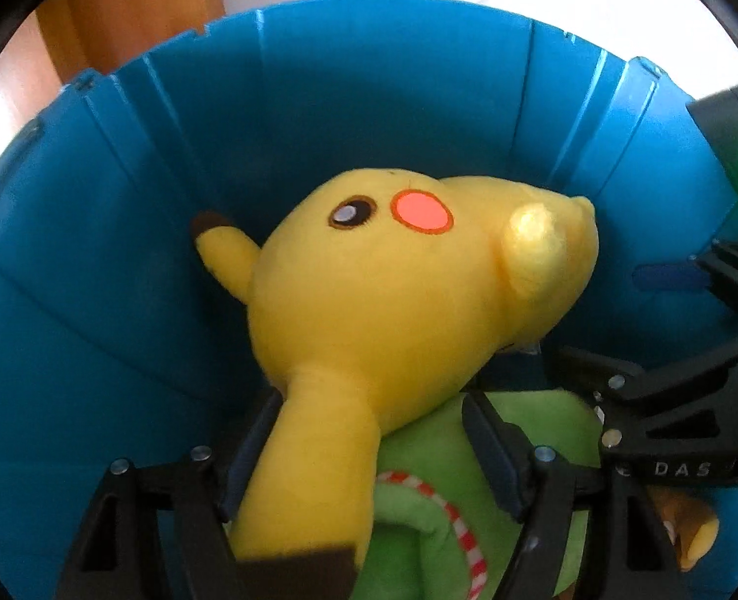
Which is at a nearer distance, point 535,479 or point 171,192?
point 535,479

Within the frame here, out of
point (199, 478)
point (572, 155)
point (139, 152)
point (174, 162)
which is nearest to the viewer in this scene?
point (199, 478)

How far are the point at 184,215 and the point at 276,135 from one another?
0.277ft

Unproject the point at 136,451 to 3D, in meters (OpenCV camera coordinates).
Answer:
(-0.116, 0.074, 0.103)

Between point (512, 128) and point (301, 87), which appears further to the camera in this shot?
point (512, 128)

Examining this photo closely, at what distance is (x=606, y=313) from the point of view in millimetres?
213

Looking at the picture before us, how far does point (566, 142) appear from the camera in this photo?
18.2cm

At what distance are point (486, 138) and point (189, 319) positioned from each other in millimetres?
240

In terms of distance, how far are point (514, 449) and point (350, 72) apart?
193mm

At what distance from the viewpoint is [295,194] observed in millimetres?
209

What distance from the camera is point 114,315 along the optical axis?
111mm

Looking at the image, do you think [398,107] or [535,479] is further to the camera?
[398,107]

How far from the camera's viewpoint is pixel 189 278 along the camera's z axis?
18.2 centimetres

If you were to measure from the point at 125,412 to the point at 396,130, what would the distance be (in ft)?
0.734

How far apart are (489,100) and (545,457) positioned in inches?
7.76

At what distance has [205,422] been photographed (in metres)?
0.172

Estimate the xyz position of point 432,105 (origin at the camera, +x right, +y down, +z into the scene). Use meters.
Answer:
(0.039, -0.122, 0.159)

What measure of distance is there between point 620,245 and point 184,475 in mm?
305

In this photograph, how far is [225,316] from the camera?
224 mm

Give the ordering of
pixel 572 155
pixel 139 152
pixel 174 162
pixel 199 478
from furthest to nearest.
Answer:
1. pixel 572 155
2. pixel 174 162
3. pixel 139 152
4. pixel 199 478

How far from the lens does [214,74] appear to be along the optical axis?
0.395 ft

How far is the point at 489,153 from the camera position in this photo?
19.3 centimetres

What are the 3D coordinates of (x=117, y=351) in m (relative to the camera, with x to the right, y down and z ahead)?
(-0.123, 0.024, 0.109)
